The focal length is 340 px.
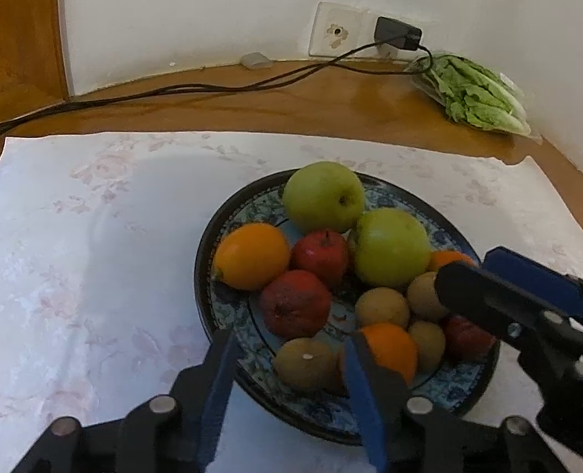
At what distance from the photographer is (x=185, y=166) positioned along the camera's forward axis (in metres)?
0.241

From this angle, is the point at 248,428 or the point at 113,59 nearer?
the point at 248,428

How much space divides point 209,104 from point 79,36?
0.555 ft

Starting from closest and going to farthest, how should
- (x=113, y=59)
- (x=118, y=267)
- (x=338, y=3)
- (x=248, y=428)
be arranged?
(x=248, y=428), (x=118, y=267), (x=113, y=59), (x=338, y=3)

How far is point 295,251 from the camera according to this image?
167mm

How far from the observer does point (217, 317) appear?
5.80 inches

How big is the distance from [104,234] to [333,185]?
0.446 feet

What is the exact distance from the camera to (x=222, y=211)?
0.183 meters

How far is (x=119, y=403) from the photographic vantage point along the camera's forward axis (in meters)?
0.123

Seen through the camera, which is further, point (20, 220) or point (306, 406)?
point (20, 220)

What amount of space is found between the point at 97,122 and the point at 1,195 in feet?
0.396

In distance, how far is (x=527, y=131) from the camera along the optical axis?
41.9 cm

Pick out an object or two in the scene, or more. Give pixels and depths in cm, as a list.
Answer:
- charger (399, 32): 43.8 cm
- blue patterned plate (222, 313): 15.1 cm
- bagged lettuce (473, 94): 41.4 cm
- wooden table (302, 108): 34.6 cm

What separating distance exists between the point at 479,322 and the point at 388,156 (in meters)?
0.224

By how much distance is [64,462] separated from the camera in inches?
1.94

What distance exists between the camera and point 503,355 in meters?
0.177

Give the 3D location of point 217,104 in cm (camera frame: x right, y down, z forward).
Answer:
(-7.5, -13.6, 32.5)

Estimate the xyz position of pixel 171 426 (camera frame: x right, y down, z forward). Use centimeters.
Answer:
(-2.9, 4.5, 6.9)
